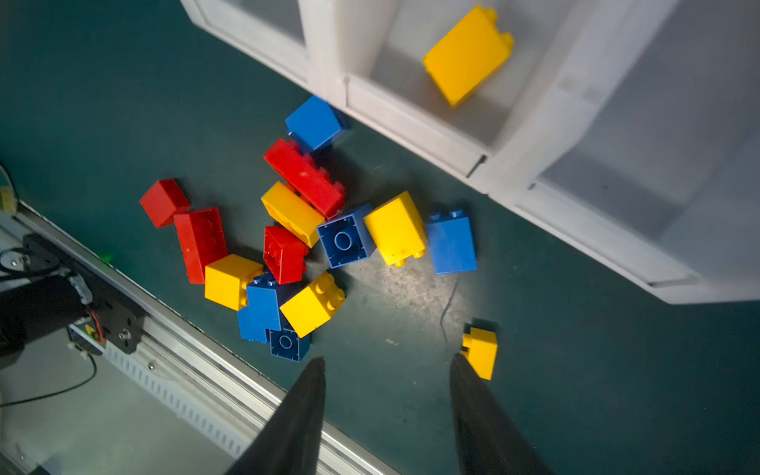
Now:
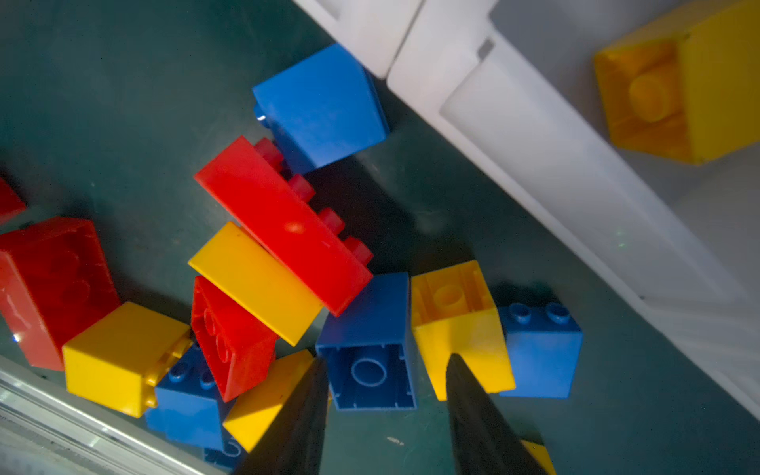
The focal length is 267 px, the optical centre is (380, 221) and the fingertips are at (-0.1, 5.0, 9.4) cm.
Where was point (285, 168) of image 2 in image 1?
[299, 150]
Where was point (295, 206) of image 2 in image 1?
[303, 165]
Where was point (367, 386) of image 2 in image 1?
[343, 250]
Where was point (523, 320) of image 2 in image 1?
[435, 217]
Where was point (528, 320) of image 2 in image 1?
[438, 217]
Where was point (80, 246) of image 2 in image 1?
[212, 219]
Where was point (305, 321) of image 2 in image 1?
[313, 223]
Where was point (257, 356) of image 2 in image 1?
[294, 254]
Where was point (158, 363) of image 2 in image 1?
[247, 276]
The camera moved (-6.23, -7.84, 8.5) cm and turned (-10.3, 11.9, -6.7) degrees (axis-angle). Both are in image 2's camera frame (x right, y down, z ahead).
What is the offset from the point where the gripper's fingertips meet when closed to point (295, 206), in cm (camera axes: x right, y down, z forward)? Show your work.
In image 1: (303, 165)
Lens distortion: small
Corrected for the turn = (303, 165) rotated by (10.3, -11.9, 6.7) degrees = (242, 91)
Shift in y = 91 - 206 = -115 px
Pixels from centre = 91 - 221 = -130 px
Depth = (focal length * move down - pixels from centre * move ahead) / shift = (267 * (-7.84) - (-130) * 8.5) / (-115) = (-2093.28 - (-1105)) / (-115) = -988.28 / (-115) = 8.6 cm
Right of the camera = (x - centre x) * depth / focal length = (295 - 380) * 8.6 / 267 = -2.7 cm
Down from the camera = (y - centre y) * depth / focal length = (206 - 221) * 8.6 / 267 = -0.5 cm
From the fingertips = (right, down, depth) - fingertips = (-2.7, -0.5, 8.6) - (-0.1, 5.0, 9.4) = (-2.6, -5.5, -0.8) cm
Would the fingertips close on that exact spot? no
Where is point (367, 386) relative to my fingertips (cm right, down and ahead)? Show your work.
In image 1: (343, 250)
Lens distortion: small
Corrected for the turn = (343, 250) rotated by (10.3, -11.9, 6.7) degrees = (284, 194)
Shift in y = 194 - 386 = -192 px
Pixels from centre = 194 - 221 = -27 px
Depth = (focal length * move down - pixels from centre * move ahead) / shift = (267 * (-7.84) - (-27) * 8.5) / (-192) = (-2093.28 - (-229.5)) / (-192) = -1863.78 / (-192) = 9.7 cm
Right of the camera: about -0.5 cm
Down from the camera: about 5.7 cm
From the fingertips = (right, down, depth) - fingertips = (-0.5, 5.7, 9.7) - (-0.1, 5.0, 9.4) = (-0.4, 0.7, 0.3) cm
Would the fingertips close on that exact spot? yes
